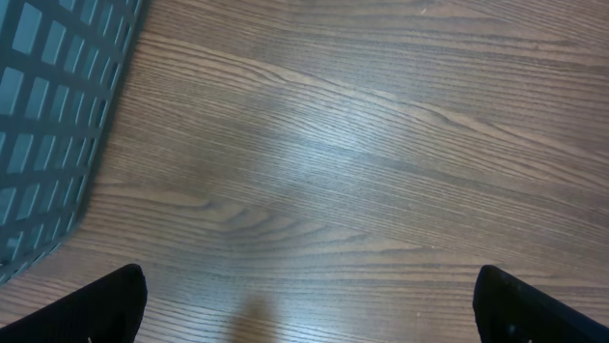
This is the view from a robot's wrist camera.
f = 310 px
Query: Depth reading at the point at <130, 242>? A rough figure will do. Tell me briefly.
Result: Somewhere near 13 inches.
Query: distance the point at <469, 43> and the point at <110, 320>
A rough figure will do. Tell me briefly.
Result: About 16 inches.
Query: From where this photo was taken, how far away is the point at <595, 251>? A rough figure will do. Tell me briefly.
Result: 15 inches.
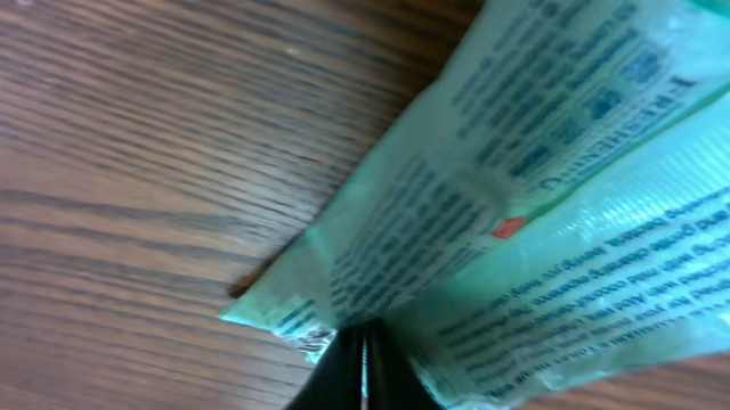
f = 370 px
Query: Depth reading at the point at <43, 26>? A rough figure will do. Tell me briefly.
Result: Somewhere near 3 inches.
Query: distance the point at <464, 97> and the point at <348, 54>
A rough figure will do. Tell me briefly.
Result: About 1 inch.
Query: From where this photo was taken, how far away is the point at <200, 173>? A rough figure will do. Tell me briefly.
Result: 4 inches.
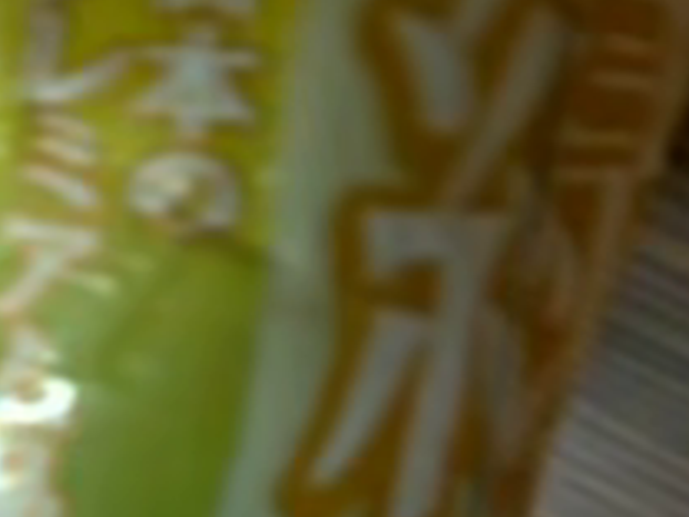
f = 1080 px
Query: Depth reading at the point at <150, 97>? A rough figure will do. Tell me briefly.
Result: Somewhere near 2 inches.
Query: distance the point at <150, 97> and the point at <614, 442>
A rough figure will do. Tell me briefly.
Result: About 4 inches.
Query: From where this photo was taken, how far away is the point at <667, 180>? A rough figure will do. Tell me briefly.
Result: 5 inches.
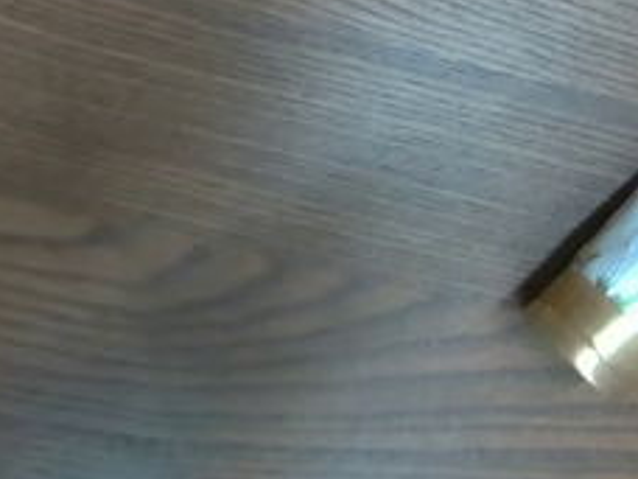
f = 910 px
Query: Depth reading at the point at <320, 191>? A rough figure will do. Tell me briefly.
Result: Somewhere near 14 inches.
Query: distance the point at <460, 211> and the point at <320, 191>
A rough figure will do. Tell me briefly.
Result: About 2 inches.
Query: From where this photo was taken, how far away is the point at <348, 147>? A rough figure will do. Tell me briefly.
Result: 14 inches.
